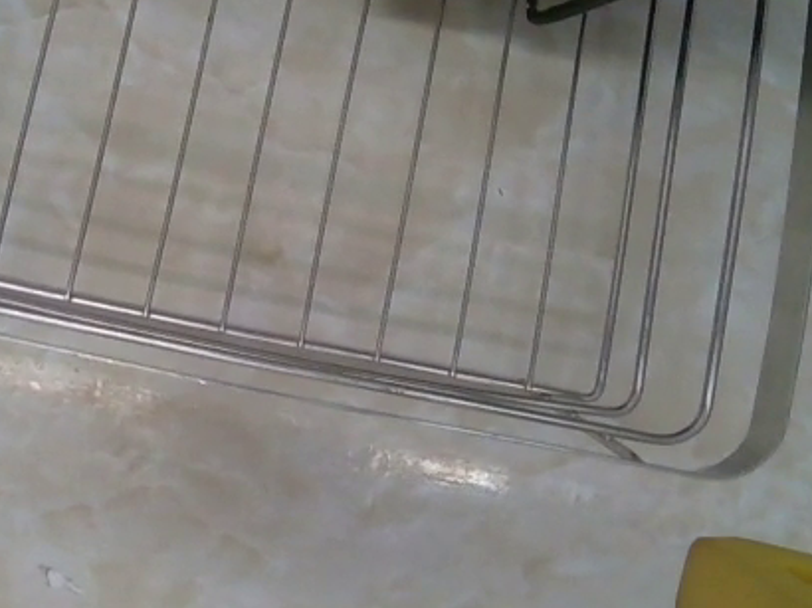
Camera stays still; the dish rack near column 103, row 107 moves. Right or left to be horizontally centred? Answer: right
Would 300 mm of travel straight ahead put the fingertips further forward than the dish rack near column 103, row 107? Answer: yes
